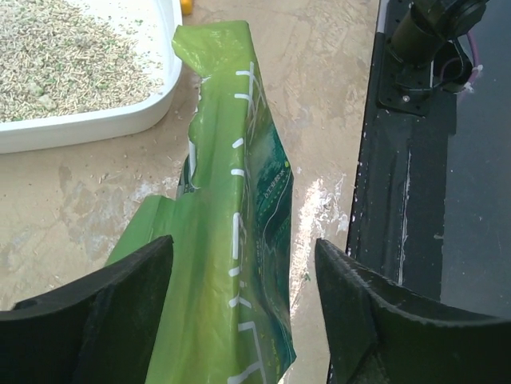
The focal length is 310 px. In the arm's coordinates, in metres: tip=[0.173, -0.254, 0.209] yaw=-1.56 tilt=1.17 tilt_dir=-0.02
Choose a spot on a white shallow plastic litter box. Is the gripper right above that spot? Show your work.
White shallow plastic litter box: pixel (59, 131)
Going straight down, the gripper lands at: (243, 246)
Gap right in the picture ≈ -0.178 m
Gap up in the picture ≈ 0.130 m
Picture right, in the arm's axes = (cos(yaw), sin(yaw)) = (cos(-1.56), sin(-1.56)) = (0.011, -1.000)
Picture up, in the arm's axes = (-sin(yaw), cos(yaw)) = (1.000, 0.011)
Move = gap right × picture right + gap up × picture up = -0.178 × (0.011, -1.000) + 0.130 × (1.000, 0.011) = (0.128, 0.179) m
Target = tip + move = (0.173, -0.254) + (0.128, 0.179) = (0.301, -0.075) m
Length of the move = √(0.128² + 0.179²) = 0.220 m
Lined up (within 0.02 m)? 0.220 ≥ 0.02, so no
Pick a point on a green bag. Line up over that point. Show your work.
Green bag: pixel (224, 331)
Going straight down, the gripper lands at: (243, 246)
Gap right in the picture ≈ -0.007 m
Gap up in the picture ≈ -0.037 m
Picture right, in the arm's axes = (cos(yaw), sin(yaw)) = (cos(-1.56), sin(-1.56)) = (0.011, -1.000)
Picture up, in the arm's axes = (-sin(yaw), cos(yaw)) = (1.000, 0.011)
Move = gap right × picture right + gap up × picture up = -0.007 × (0.011, -1.000) + (-0.037) × (1.000, 0.011) = (-0.037, 0.007) m
Target = tip + move = (0.173, -0.254) + (-0.037, 0.007) = (0.136, -0.247) m
Length of the move = √((-0.037)² + 0.007²) = 0.038 m
Lined up before the move (within 0.02 m)? 0.038 ≥ 0.02, so no
